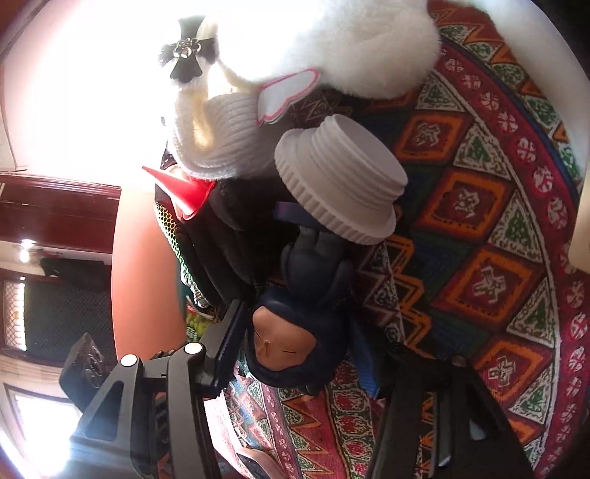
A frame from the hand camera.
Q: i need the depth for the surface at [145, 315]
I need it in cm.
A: That's 25.3 cm.
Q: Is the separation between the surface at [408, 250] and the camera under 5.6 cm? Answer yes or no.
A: no
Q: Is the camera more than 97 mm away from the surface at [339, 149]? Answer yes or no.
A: no
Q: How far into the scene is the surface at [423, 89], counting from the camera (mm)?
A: Close to 86 mm.
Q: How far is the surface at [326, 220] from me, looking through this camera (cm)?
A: I'd estimate 8.2 cm.
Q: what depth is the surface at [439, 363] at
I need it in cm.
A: Estimated at 6.7 cm.
